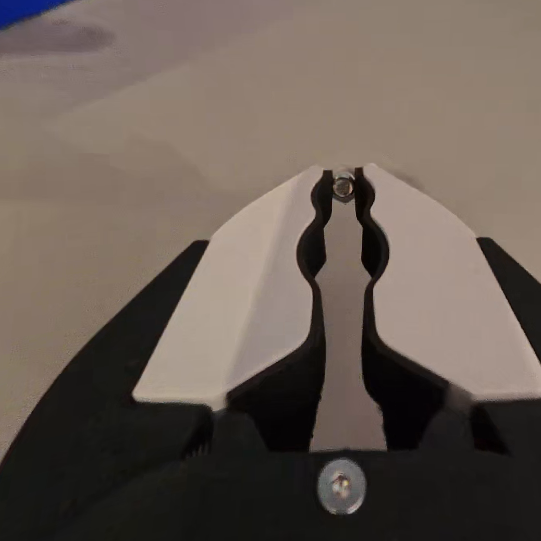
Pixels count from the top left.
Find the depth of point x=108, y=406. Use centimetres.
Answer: Around 7.3 cm
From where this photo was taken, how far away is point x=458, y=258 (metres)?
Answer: Around 0.085 m
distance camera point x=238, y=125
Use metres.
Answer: Around 0.255 m
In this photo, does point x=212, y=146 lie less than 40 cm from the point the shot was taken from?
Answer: Yes
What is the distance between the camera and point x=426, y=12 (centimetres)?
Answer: Around 23.9 cm
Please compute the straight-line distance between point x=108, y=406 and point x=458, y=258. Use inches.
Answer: Around 2.7 in
